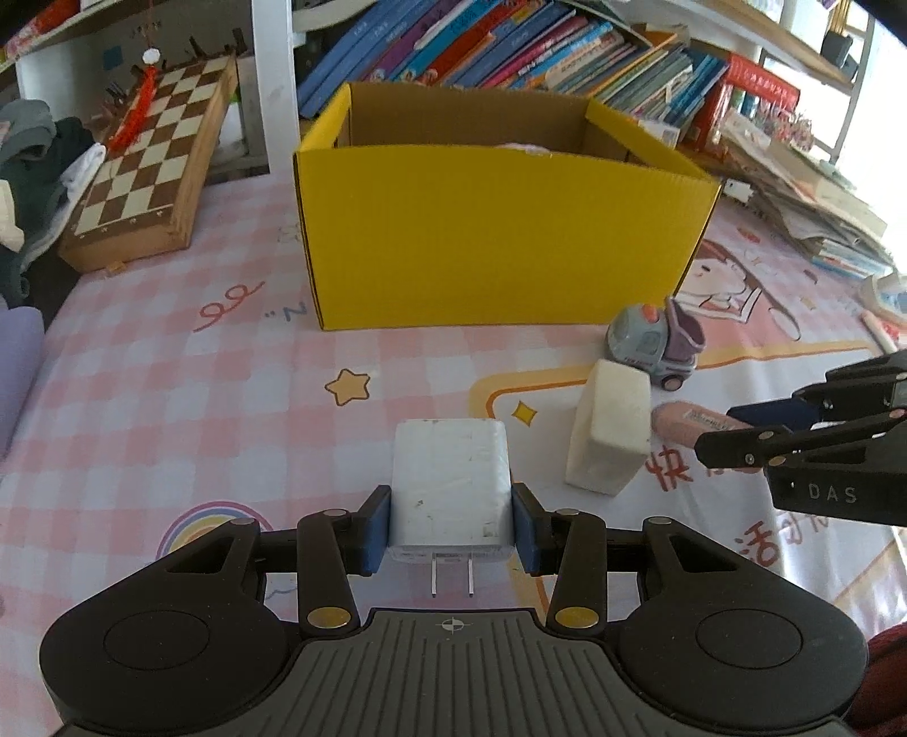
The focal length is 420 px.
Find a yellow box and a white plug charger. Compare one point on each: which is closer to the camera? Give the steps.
Yellow box: pixel (426, 223), depth ≈ 20.4 cm
White plug charger: pixel (452, 466), depth ≈ 14.1 cm
Depths: 14.1 < 20.4
Closer: white plug charger
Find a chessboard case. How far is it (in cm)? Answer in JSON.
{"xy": [136, 211], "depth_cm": 27.0}
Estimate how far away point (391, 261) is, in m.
0.220
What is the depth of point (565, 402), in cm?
23.3
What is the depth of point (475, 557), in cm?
13.2
